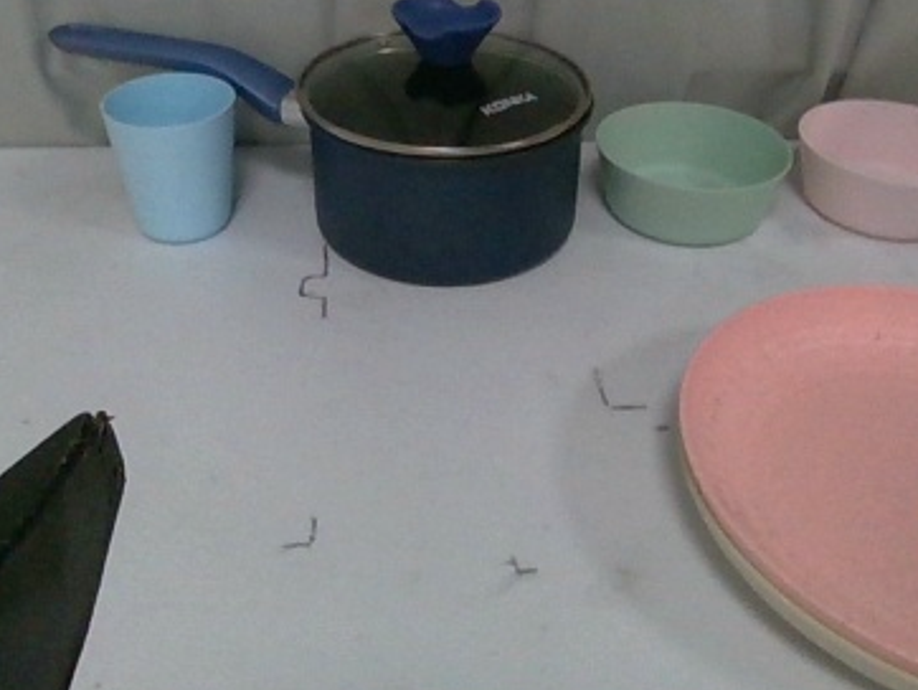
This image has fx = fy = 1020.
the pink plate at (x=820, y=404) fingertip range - 41.1 centimeters
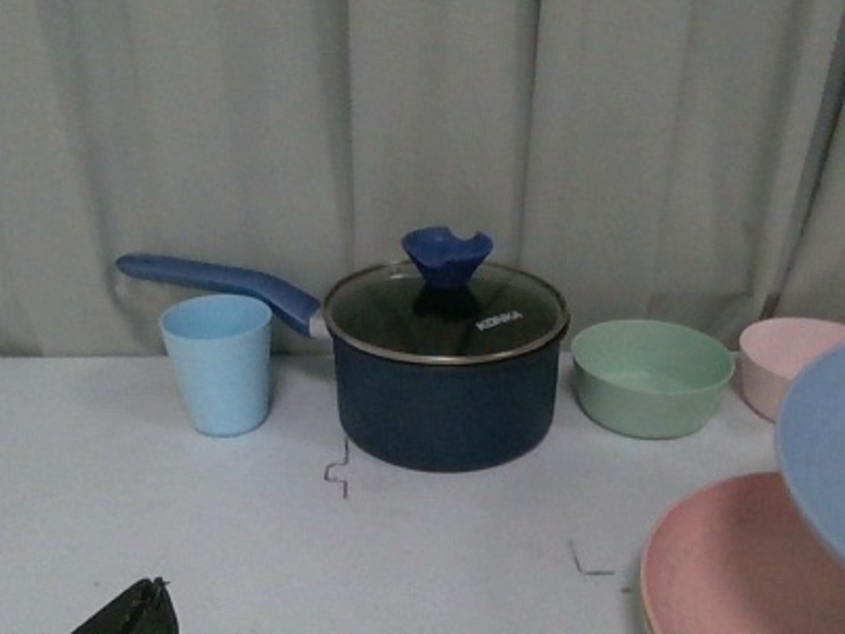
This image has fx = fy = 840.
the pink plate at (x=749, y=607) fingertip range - 38.4 centimeters
